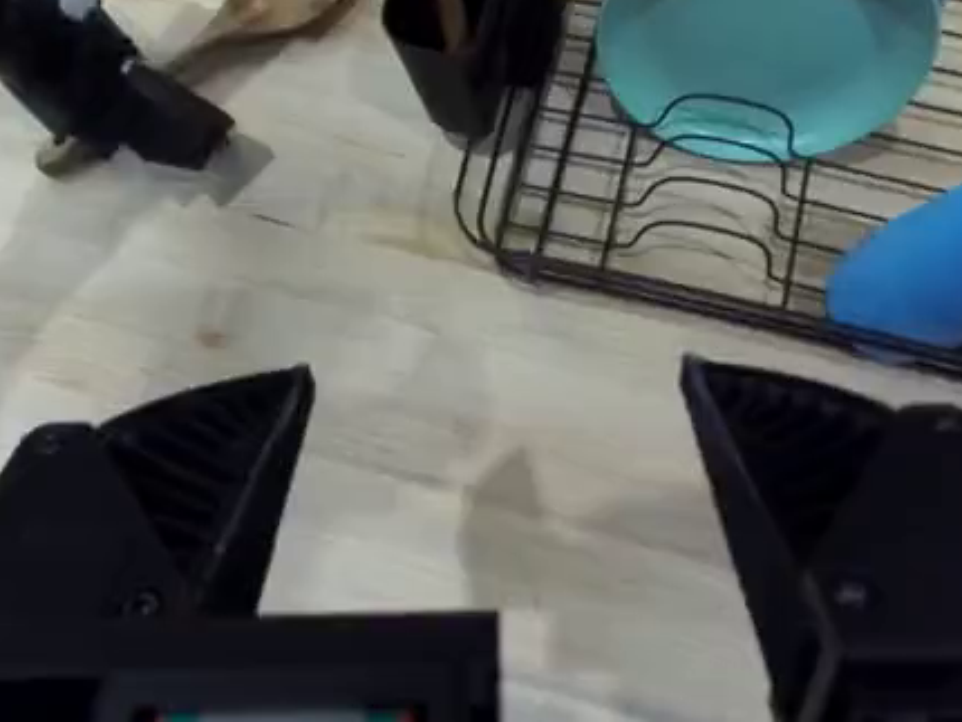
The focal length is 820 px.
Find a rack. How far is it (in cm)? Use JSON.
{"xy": [634, 220], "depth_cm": 52.1}
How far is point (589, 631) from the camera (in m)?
0.46
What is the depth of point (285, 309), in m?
0.52
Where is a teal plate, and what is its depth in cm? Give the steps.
Position in the image: (768, 14)
Edge pixels: (596, 39), (938, 39)
Size in pixels = 938 - 596 = 342 px
Real size ~ 17.7 cm
Depth = focal length * real size / size in pixels = 820 * 17.7 / 342 = 42.4 cm
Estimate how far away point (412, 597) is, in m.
0.47
